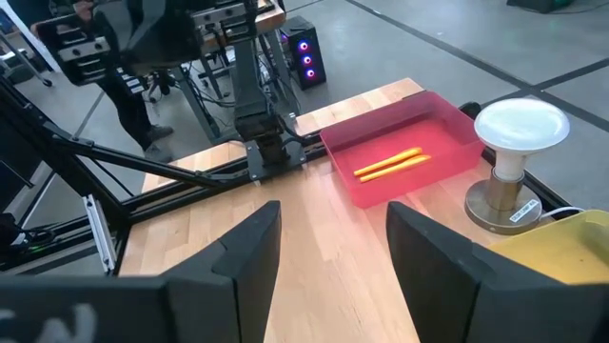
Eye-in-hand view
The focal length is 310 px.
Question: Looking at this frame, how far are the fingertips from the yellow tray @ (561, 249)?
(A) 45 cm
(B) 97 cm
Answer: (A)

